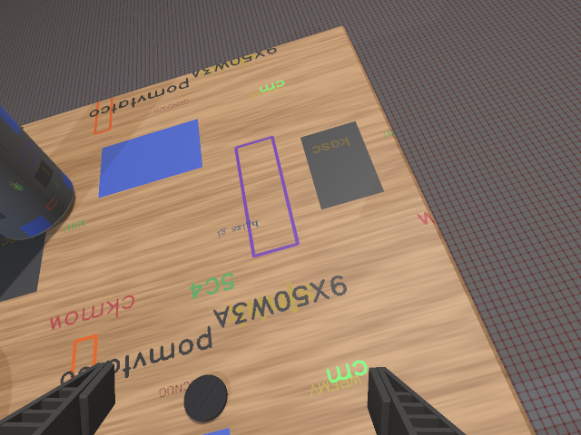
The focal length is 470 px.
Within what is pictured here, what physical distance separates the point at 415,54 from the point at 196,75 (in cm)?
144.8

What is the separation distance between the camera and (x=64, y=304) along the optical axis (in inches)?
10.36

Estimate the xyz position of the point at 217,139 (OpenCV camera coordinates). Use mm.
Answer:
(-48, -52, 314)

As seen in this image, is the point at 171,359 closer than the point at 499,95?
Yes

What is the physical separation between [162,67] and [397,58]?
0.940 m

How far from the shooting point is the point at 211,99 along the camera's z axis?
339 millimetres

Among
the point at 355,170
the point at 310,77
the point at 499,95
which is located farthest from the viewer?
the point at 499,95

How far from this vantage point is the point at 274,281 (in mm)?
243

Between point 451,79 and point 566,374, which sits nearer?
point 566,374

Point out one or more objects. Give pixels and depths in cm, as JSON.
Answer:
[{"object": "coin", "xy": [205, 398], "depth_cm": 21.4}]

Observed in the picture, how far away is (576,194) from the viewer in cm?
120.2

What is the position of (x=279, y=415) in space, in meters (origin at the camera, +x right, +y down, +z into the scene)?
(-0.005, 0.086, 0.204)

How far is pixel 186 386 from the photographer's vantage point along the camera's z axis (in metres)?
0.221

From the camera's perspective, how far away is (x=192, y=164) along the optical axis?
305 mm

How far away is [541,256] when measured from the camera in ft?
3.706

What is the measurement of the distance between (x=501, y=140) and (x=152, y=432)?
135.5 cm

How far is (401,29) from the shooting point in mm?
1734

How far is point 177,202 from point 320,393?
5.70 inches
